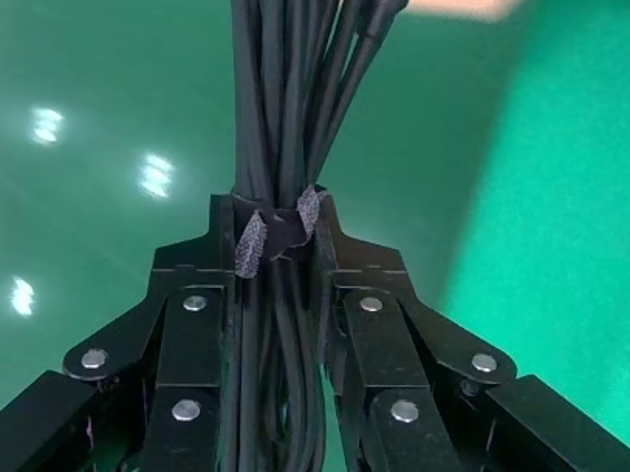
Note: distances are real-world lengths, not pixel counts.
(1) Tell me the distance between the spot at x=480, y=116 and the spot at x=420, y=465.
Solution: About 44.1cm apart.
(2) How far is it from the spot at x=426, y=186 over to the spot at x=539, y=409?
Solution: About 43.7cm, straight-line.
(3) Looking at this photo, what's the depth of the spot at x=251, y=220?
Solution: That's 14.8cm.
(4) From where the camera sits, does the spot at x=480, y=116 lie nearer than the spot at x=420, y=465? Return a boolean.
Solution: false
(5) Depth comparison between the spot at x=539, y=409 and the spot at x=581, y=79: which is farther?
Solution: The spot at x=581, y=79 is more distant.
(6) What distance is the spot at x=426, y=186 from the camera at?
Solution: Its depth is about 53.4cm.
(7) How far does the camera sit from the spot at x=126, y=381?
Solution: Around 10.7cm.
(8) From the spot at x=581, y=79, how far is the spot at x=251, y=220?
Solution: That's roughly 37.4cm.
